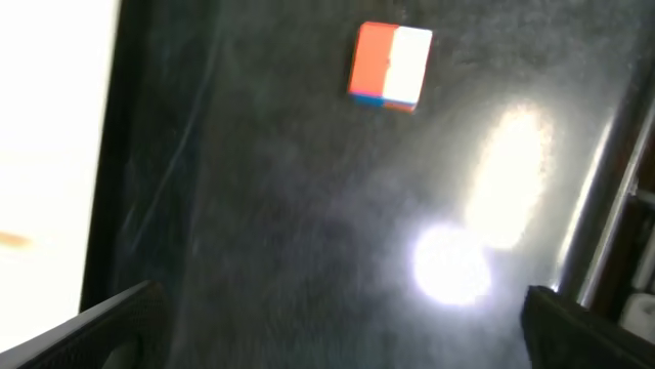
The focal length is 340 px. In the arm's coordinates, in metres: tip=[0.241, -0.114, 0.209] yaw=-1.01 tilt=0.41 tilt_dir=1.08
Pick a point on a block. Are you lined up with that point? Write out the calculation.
Block: at (392, 50)
Spot straight below the gripper: (377, 192)
Error right in the image ~ 0.008 m
Error up in the image ~ 0.114 m
Image right, in the arm's axes = (cos(yaw), sin(yaw)) = (cos(-1.01), sin(-1.01)) = (0.532, -0.847)
Image up, in the arm's axes = (-sin(yaw), cos(yaw)) = (0.847, 0.532)
Move = error right * image right + error up * image up = 0.008 * (0.532, -0.847) + 0.114 * (0.847, 0.532) = (0.101, 0.054) m
New position = tip + move = (0.241, -0.114) + (0.101, 0.054) = (0.342, -0.060) m
Length of the move = sqrt(0.101**2 + 0.054**2) = 0.115 m
Lined up (within 0.02 m)? 0.115 >= 0.02, so no
